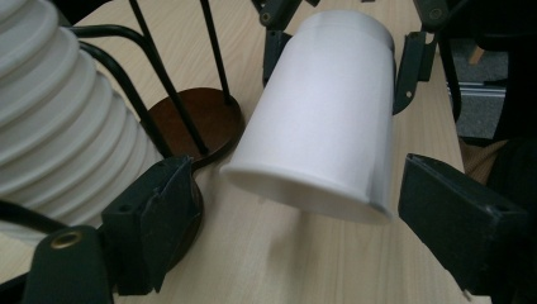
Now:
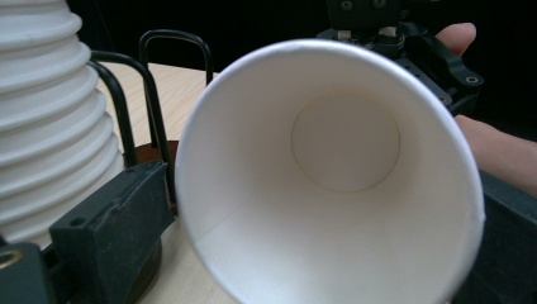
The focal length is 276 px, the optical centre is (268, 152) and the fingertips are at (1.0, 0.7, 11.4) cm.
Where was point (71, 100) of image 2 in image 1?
[79, 100]
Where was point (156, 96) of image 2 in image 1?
[159, 61]
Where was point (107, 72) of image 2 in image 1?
[101, 53]
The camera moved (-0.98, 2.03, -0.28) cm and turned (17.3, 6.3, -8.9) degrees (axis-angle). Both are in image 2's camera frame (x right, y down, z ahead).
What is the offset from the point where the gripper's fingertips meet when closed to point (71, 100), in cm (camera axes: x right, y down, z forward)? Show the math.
In image 1: (79, 100)
Lens distortion: small
Without the rotation = (79, 100) rotated by (-17.3, -6.3, 8.9) degrees = (42, 150)
Shift in y = 150 - 100 = 50 px
Pixels from centre = 150 - 152 = -2 px
Depth = (focal length * move down - pixels from centre * move ahead) / shift = (276 * 2.03 - (-2) * (-0.28)) / 50 = (560.28 - 0.56) / 50 = 559.72 / 50 = 11.2 cm
Right of the camera = (x - centre x) * depth / focal length = (71 - 268) * 11.2 / 276 = -8.0 cm
Down from the camera = (y - centre y) * depth / focal length = (100 - 152) * 11.2 / 276 = -2.1 cm
Offset = (right, down, depth) - fingertips = (-8.0, -2.1, 11.2) - (1.0, 0.7, 11.4) = (-9.0, -2.8, -0.2) cm
Between the fingers? no
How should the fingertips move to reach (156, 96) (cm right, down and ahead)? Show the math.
In image 1: (159, 61)
Lens distortion: small
Without the rotation = (159, 61) rotated by (-17.3, -6.3, 8.9) degrees = (139, 127)
Shift in y = 127 - 96 = 31 px
Pixels from centre = 127 - 152 = -25 px
Depth = (focal length * move down - pixels from centre * move ahead) / shift = (276 * 2.03 - (-25) * (-0.28)) / 31 = (560.28 - 7) / 31 = 553.28 / 31 = 17.8 cm
Right of the camera = (x - centre x) * depth / focal length = (156 - 268) * 17.8 / 276 = -7.2 cm
Down from the camera = (y - centre y) * depth / focal length = (96 - 152) * 17.8 / 276 = -3.6 cm
Offset = (right, down, depth) - fingertips = (-7.2, -3.6, 17.8) - (1.0, 0.7, 11.4) = (-8.2, -4.3, 6.4) cm
Between the fingers? no
